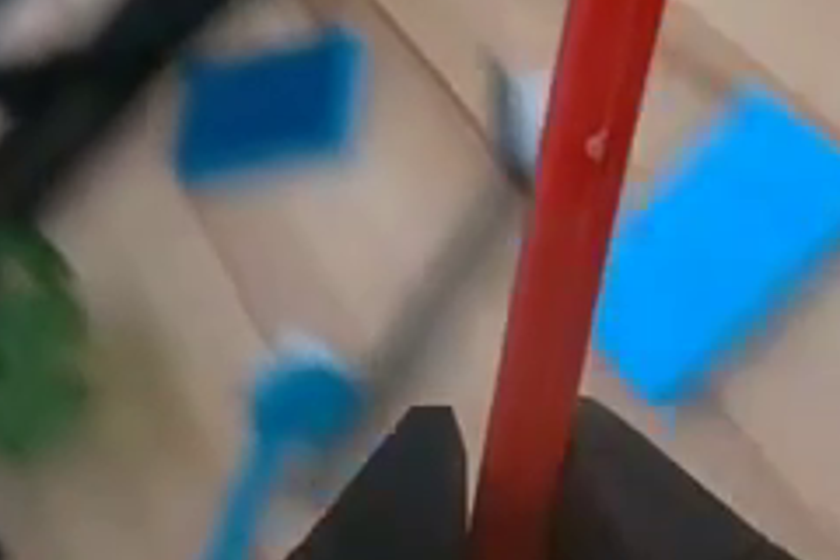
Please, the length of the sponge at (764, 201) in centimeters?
10.5 centimetres
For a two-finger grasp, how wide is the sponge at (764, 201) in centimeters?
6.3 centimetres
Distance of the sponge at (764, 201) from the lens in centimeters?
38.5 centimetres
